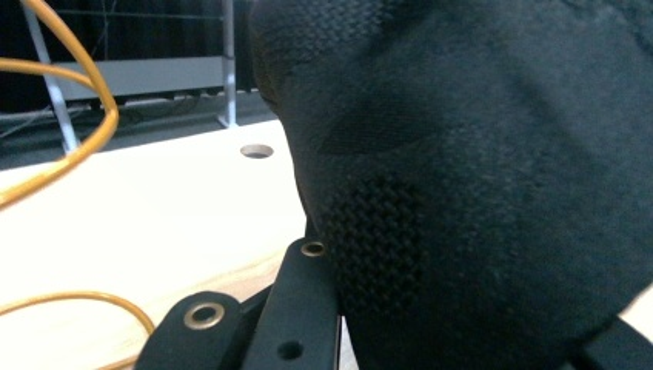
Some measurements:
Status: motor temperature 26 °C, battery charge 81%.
> How much larger is the depth of point 66,233 than that of the dark fabric @ 476,178 (centimeters)? Digits only.
26.4
> Depth estimate for point 214,236, please. Measure in centimeters. Digits only.
34.2
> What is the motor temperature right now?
The motor temperature is 26 °C.
> Depth of point 54,238 from the viewer (centimeters)? Digits only.
31.2
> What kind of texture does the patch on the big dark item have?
A raised, woven-looking texture
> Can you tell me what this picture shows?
A large dark textured item fills the right side in front of black gripper parts, above a pale wooden table with an orange-yellow cable looping at the left.
> In terms of distance to the camera, which is greater: point 251,79 or point 108,242?
point 251,79
